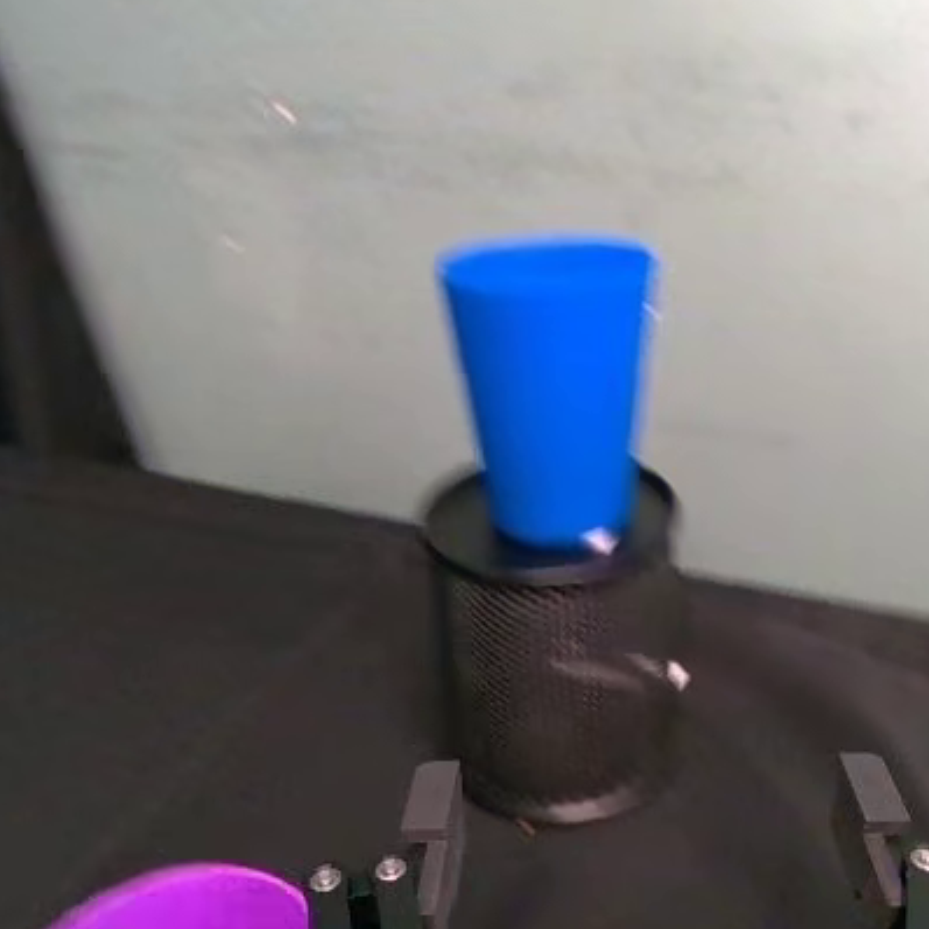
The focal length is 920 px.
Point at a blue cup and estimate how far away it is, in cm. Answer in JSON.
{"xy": [545, 309], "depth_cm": 23.7}
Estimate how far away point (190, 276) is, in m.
0.856
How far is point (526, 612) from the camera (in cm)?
26.6
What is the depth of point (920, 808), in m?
0.303
